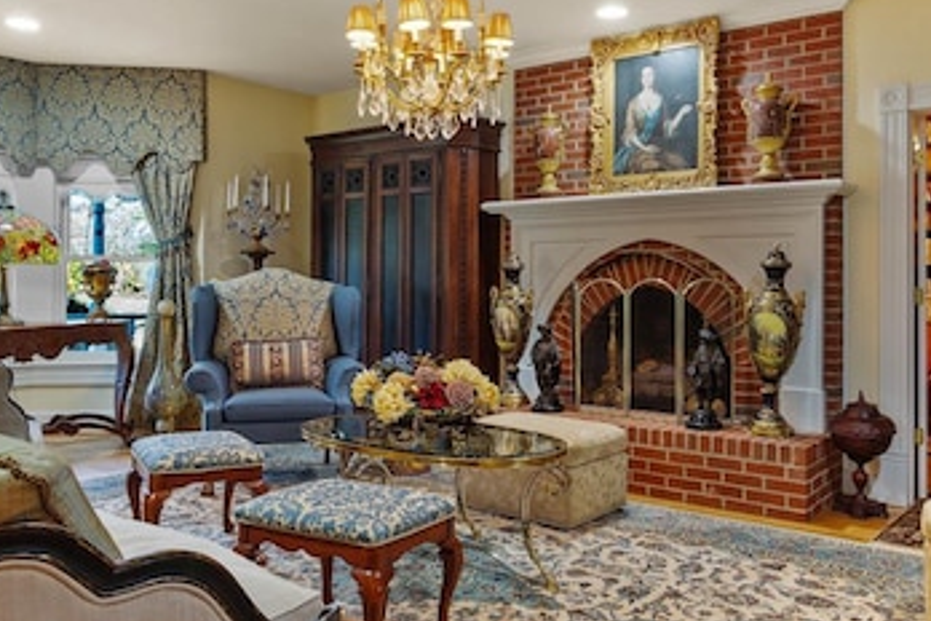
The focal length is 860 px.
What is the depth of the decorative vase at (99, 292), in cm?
548.4
